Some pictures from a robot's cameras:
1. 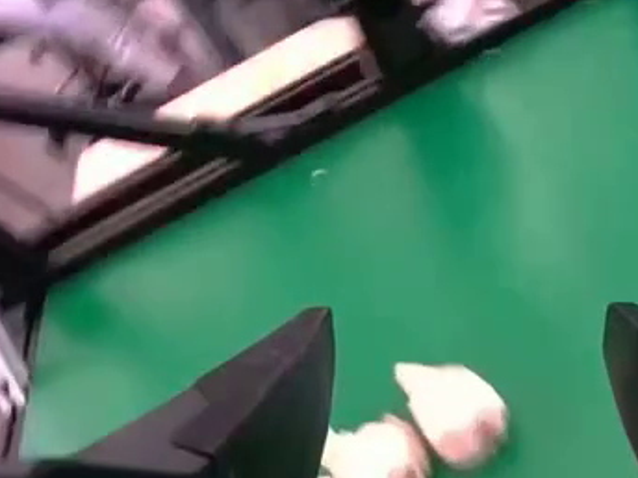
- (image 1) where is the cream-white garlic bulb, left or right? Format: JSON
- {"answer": "right"}
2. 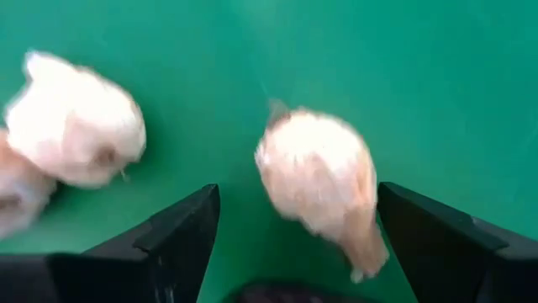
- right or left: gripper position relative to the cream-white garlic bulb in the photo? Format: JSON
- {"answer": "right"}
